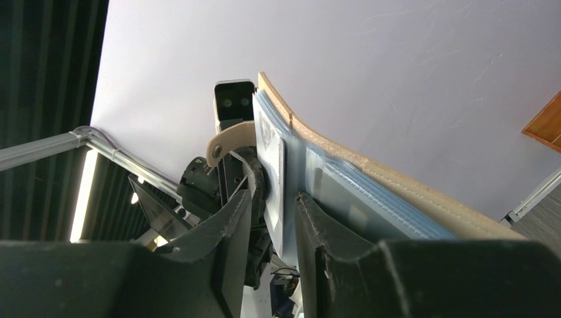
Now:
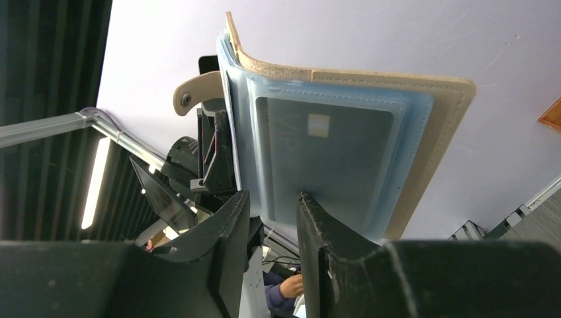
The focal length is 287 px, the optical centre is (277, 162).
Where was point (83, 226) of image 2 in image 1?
[72, 240]
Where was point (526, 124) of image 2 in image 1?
[511, 136]
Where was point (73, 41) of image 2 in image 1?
[59, 53]
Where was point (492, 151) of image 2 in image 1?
[481, 161]
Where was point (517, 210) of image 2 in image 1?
[506, 216]
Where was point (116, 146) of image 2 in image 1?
[105, 160]
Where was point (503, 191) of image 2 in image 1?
[492, 198]
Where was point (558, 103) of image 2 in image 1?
[539, 115]
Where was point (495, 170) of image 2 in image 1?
[485, 179]
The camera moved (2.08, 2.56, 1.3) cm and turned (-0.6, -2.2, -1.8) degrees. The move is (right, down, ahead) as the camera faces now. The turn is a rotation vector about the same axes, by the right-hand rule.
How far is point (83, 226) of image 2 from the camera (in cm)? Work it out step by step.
Match in image 1: (72, 240)
Lens distortion: small
Corrected for the turn = (72, 240) rotated by (0.6, 2.2, 1.8) degrees = (87, 229)
Disparity in x = 87 − 83 = 4 px, too small to triangulate
Depth by eye ≈ 313.7 cm
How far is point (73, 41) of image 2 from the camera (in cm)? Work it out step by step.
Match in image 1: (59, 53)
Lens distortion: small
Corrected for the turn = (59, 53) rotated by (0.6, 2.2, 1.8) degrees = (79, 46)
Disparity in x = 79 − 73 = 6 px, too small to triangulate
Depth by eye ≈ 187.0 cm
